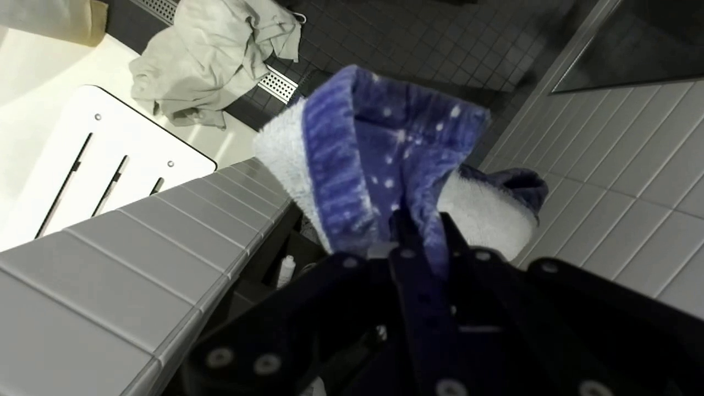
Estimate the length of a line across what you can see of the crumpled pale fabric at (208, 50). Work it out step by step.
True size ≈ 33.2 cm
Edge pixels: (172, 21), (253, 88)
Size in the image = √((253 − 172)² + (88 − 21)²) = 105 px
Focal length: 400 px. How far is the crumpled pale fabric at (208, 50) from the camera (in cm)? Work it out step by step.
Distance from the camera = focal length × true size / size in the image = 400 × 33.2 / 105 = 126.5 cm
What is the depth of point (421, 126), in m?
0.15
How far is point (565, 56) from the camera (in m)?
1.28
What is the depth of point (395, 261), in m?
0.12
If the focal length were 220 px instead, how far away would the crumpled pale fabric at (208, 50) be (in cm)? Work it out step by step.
Distance from the camera = focal length × true size / size in the image = 220 × 33.2 / 105 = 69.6 cm
